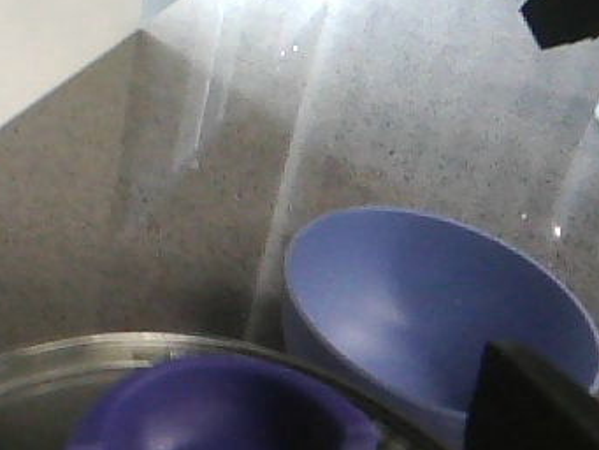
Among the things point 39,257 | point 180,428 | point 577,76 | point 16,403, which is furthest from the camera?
point 577,76

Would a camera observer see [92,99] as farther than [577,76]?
No

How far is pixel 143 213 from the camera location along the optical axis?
1.746 feet

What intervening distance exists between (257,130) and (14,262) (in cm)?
25.2

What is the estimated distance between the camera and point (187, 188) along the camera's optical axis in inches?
22.44

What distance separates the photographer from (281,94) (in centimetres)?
72.2

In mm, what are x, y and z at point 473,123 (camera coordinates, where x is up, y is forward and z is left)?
(87, 760, -147)

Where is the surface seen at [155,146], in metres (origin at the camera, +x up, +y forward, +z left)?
(0.055, 0.602, 0.101)

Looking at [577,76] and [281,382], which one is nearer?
[281,382]

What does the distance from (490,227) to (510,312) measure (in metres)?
0.17

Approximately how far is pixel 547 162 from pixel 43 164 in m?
0.41

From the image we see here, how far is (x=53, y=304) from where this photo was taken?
0.44 meters

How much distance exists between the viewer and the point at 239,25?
2.707ft

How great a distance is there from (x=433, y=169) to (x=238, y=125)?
152 millimetres

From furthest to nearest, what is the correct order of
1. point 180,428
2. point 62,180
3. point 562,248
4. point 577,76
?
point 577,76, point 562,248, point 62,180, point 180,428

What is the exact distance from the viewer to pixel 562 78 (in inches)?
35.48

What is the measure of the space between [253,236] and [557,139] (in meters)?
0.34

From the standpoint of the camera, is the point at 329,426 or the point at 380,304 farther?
the point at 380,304

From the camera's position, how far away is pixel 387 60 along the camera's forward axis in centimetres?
83.6

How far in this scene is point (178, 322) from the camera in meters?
0.46

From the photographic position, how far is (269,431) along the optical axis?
0.16 metres

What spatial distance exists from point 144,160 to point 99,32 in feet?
0.53

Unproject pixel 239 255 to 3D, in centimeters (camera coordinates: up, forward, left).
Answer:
(-1.9, 52.3, 3.6)
